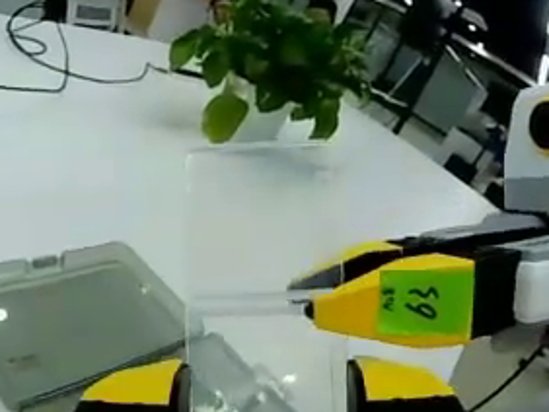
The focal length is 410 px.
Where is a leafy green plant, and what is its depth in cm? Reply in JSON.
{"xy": [296, 59], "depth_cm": 62.8}
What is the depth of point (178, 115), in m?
0.771
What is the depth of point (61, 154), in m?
0.472
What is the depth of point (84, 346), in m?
0.242
